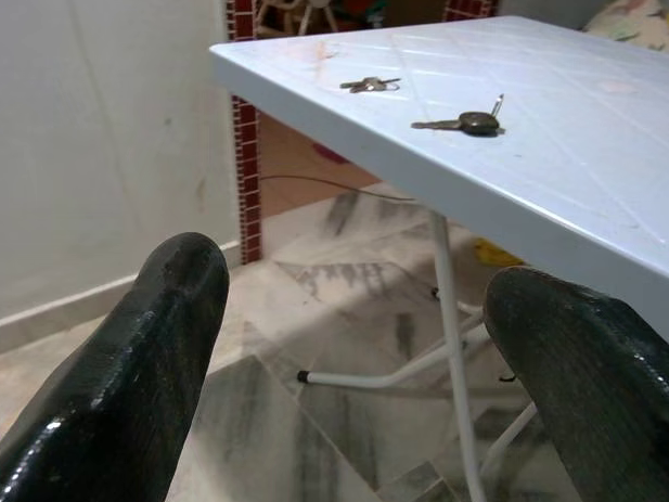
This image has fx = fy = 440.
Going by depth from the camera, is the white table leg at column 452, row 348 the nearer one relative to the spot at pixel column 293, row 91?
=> No
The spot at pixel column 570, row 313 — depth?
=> 7.5cm
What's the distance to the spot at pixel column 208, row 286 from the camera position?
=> 8.9cm
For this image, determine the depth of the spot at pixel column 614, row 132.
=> 43.1cm
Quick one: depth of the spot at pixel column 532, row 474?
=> 88.3cm
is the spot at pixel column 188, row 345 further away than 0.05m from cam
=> Yes
